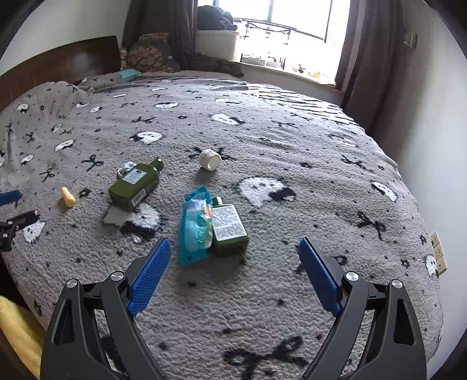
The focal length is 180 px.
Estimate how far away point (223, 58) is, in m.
1.302
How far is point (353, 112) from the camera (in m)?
1.177
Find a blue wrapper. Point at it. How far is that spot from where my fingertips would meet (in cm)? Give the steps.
Where the fingertips would meet: pixel (234, 242), depth ≈ 12.9 cm
Blue wrapper: pixel (194, 231), depth ≈ 18.6 cm
Ahead = object depth − fingertip depth = 18.6 − 12.9 = 5.7 cm
Right of the fingertips ≈ -4.2 cm
Down from the fingertips ≈ 0.5 cm
Straight-line distance = √(ahead² + right² + down²) = √(5.7² + (-4.2)² + 0.5²) = 7.1 cm
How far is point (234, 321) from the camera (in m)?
0.147
